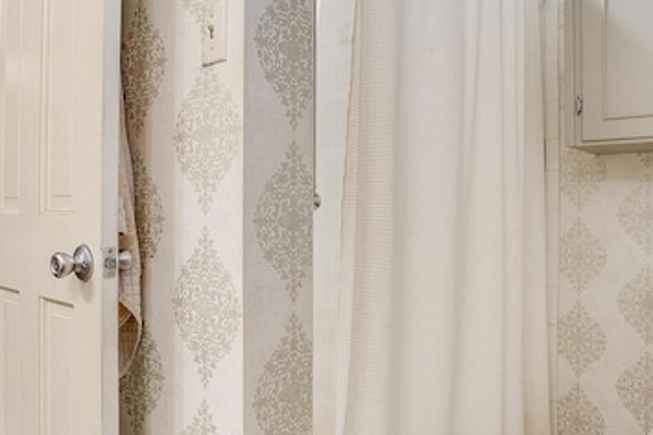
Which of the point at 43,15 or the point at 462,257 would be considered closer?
the point at 43,15

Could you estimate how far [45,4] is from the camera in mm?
1137

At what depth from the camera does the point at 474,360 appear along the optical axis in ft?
5.99

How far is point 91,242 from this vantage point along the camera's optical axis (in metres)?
0.98

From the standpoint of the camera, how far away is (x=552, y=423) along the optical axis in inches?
90.8

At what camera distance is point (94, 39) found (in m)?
0.97

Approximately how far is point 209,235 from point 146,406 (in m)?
0.42

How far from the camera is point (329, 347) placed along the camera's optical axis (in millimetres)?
1420

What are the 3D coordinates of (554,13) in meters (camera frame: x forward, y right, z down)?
(2.31, 0.90, -0.81)

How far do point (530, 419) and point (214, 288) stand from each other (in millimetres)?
1609

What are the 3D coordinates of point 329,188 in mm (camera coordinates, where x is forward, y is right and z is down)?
(1416, 3, -71)

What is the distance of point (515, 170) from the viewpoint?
1971 millimetres

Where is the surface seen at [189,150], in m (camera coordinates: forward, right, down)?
(1.06, -0.26, -0.13)

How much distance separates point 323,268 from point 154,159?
538 mm

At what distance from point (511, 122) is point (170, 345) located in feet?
4.57

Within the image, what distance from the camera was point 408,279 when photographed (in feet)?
5.20

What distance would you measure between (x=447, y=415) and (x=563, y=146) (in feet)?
3.92

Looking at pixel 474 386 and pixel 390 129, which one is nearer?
pixel 390 129

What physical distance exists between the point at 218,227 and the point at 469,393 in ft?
3.81

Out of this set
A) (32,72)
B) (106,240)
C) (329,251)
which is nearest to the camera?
(106,240)

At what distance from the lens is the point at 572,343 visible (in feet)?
7.48

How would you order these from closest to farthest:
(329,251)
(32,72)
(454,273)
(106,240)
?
(106,240) → (32,72) → (329,251) → (454,273)

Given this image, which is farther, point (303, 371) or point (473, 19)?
point (473, 19)
